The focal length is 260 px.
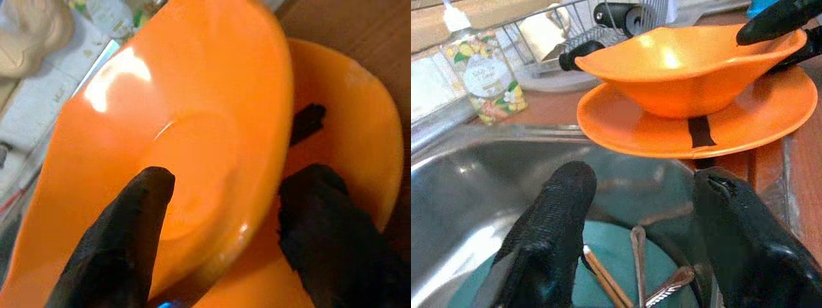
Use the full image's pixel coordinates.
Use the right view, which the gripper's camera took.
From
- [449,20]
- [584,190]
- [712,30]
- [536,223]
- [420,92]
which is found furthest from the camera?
[420,92]

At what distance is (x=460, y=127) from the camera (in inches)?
15.82

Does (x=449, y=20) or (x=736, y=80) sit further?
(x=449, y=20)

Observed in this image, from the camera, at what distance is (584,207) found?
0.084 m

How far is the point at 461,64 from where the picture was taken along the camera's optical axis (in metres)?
0.353

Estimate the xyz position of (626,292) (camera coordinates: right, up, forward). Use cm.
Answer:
(0.8, -13.6, 25.3)

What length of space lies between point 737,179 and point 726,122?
153mm

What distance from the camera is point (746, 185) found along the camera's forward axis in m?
0.079

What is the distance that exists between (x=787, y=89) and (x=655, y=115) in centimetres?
12.1

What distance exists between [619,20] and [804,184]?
0.505 meters

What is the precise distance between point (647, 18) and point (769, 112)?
40.8 centimetres

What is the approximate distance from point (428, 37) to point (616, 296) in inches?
19.17

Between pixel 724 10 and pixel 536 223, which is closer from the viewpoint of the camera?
pixel 536 223

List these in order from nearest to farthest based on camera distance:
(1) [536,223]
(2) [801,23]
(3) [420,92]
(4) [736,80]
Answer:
(1) [536,223], (4) [736,80], (2) [801,23], (3) [420,92]

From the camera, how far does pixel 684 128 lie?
0.737 feet

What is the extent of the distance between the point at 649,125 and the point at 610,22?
1.434 ft

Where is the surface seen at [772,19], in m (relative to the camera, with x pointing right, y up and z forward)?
(0.127, 0.111, 0.214)

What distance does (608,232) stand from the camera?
1.049ft

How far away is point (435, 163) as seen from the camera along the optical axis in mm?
337

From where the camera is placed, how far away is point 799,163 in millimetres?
183

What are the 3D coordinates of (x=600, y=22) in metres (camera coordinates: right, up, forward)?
(-0.042, 0.309, 0.606)

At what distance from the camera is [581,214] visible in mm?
80

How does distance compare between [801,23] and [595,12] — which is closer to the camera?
[801,23]
